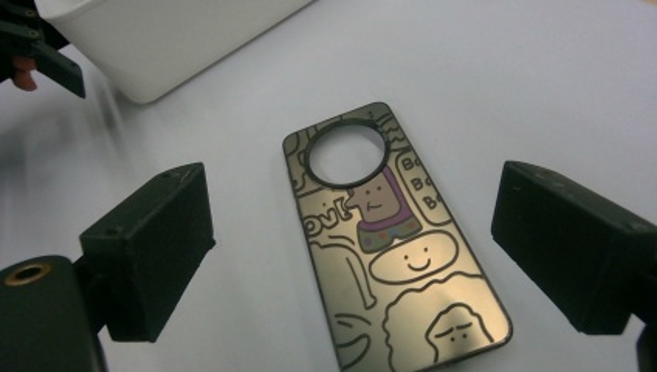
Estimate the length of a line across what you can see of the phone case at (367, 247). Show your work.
Real size ~ 7.7 cm
Endpoints: (314, 265), (453, 219)
Size in the image = sqrt((453 - 314)**2 + (265 - 219)**2) = 146 px
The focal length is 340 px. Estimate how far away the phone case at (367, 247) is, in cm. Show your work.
Depth = focal length * real size / size in the image = 340 * 7.7 / 146 = 17.9 cm
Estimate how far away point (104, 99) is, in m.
0.344
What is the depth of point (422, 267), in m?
0.165
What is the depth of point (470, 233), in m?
0.179
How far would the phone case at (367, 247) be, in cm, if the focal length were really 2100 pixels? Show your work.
Depth = focal length * real size / size in the image = 2100 * 7.7 / 146 = 110.8 cm
